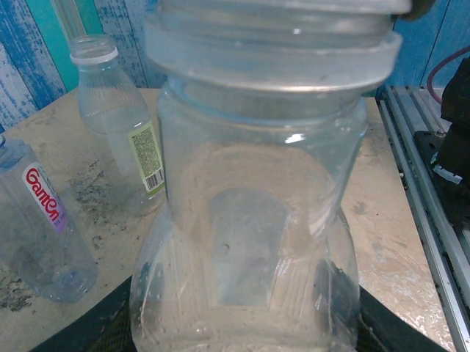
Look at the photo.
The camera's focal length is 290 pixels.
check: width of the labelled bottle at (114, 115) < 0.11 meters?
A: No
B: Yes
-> B
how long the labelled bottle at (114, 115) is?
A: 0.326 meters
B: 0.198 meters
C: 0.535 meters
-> B
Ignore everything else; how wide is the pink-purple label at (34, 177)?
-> 0.016 meters.
